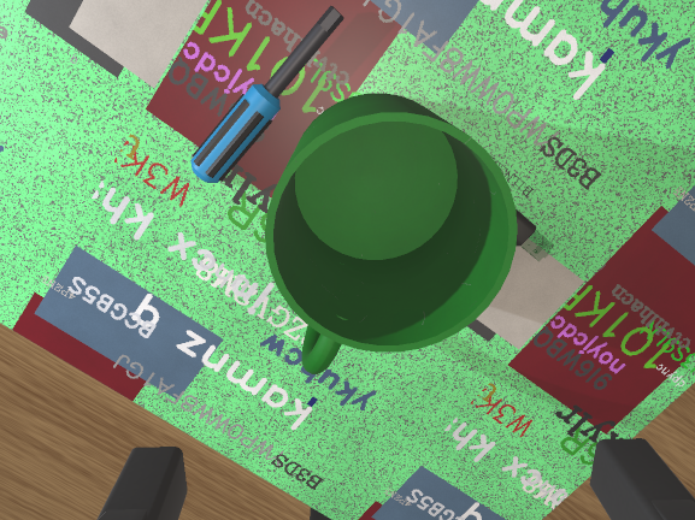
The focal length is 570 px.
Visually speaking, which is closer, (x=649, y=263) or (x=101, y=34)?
(x=101, y=34)

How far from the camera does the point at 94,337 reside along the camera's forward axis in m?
0.334

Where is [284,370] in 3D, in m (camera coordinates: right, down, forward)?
(-0.037, 0.066, 0.342)

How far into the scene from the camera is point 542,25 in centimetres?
27.9

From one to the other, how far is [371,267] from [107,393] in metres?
1.302

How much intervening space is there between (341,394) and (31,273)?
0.192 meters

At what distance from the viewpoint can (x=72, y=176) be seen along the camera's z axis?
0.989 ft

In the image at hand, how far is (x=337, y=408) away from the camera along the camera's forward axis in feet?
1.152

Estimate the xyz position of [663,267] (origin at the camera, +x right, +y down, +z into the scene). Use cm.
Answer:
(17.4, 0.4, 32.1)

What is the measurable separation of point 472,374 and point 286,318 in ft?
0.381

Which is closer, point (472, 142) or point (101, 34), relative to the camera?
point (472, 142)

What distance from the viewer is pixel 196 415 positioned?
352 millimetres

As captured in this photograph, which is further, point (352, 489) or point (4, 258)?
point (352, 489)

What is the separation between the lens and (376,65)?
0.932 ft

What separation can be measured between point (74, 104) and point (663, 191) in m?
0.309

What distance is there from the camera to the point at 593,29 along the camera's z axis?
28.0 cm

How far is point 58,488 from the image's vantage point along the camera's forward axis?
1.506 m
